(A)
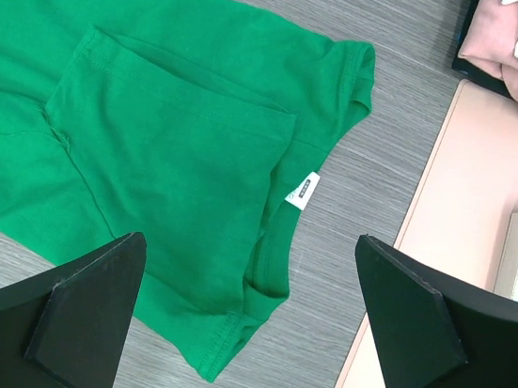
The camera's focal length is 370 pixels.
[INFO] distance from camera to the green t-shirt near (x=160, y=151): 11 inches
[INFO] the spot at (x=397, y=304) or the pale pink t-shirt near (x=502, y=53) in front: the spot at (x=397, y=304)
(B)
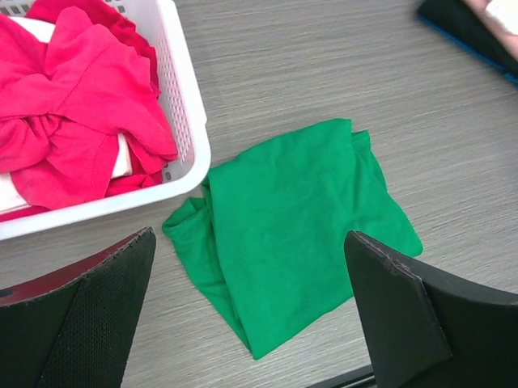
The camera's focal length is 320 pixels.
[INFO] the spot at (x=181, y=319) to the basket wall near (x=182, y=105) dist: 9 inches
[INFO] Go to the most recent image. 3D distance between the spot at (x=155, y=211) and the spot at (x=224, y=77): 8 inches
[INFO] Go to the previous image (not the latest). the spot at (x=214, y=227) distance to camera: 11 inches
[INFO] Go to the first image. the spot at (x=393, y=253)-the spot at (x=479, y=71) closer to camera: the spot at (x=393, y=253)
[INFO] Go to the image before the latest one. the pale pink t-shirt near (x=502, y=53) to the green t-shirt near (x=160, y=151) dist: 10 inches
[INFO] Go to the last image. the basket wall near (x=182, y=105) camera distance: 12 inches
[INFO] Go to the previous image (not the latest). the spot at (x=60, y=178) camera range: 10 inches
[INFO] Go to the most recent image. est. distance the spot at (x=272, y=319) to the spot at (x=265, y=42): 14 inches
